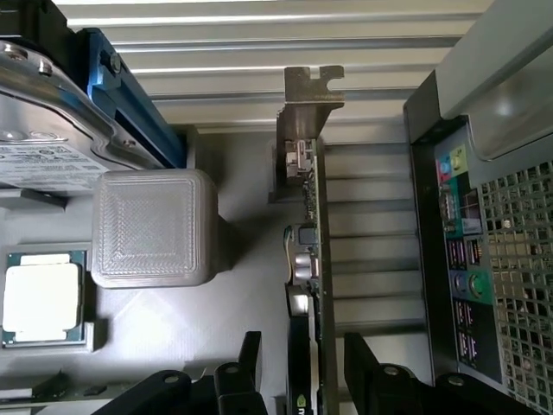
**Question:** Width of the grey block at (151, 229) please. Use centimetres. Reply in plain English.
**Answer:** Edge to edge, the grey block at (151, 229) spans 3.0cm.

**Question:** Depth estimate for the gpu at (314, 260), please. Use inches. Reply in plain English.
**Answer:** Seen from the camera, the gpu at (314, 260) lies at a depth of 5.6in.

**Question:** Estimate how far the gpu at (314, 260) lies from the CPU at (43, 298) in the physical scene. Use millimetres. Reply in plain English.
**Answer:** Going straight from the CPU at (43, 298) to the gpu at (314, 260) covers 164mm.

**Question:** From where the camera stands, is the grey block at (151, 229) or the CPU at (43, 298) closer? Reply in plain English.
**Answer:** Of the grey block at (151, 229) and the CPU at (43, 298), the camera is closer to the grey block.

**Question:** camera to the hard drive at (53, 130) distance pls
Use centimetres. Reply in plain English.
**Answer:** From where the picture was taken, the hard drive at (53, 130) is about 11.3cm away.

